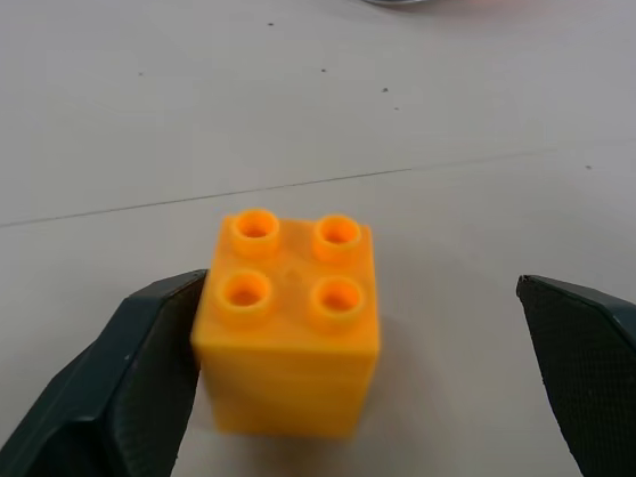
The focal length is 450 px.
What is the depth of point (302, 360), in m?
0.081
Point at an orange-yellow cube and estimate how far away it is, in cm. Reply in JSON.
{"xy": [287, 326], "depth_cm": 8.1}
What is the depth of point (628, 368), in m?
0.065
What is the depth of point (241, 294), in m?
0.085
